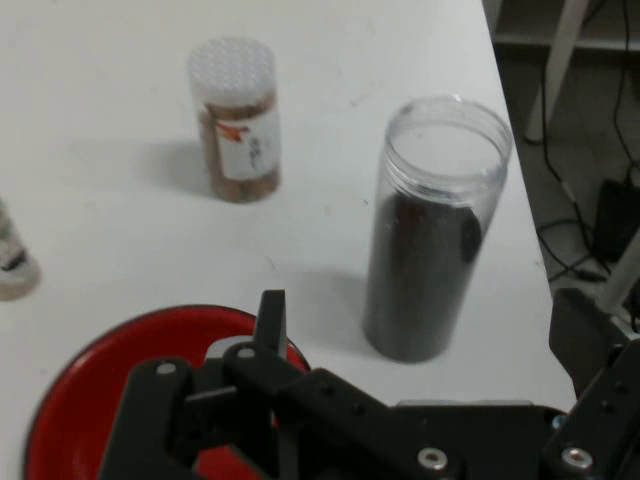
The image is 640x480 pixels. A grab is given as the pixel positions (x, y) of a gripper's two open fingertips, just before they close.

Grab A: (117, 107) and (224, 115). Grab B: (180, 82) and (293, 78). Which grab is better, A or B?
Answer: B

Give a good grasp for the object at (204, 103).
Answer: [[179, 102], [290, 91]]

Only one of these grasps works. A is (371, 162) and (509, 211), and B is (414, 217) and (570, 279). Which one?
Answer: A

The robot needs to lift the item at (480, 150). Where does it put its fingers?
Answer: [[360, 171], [520, 202]]

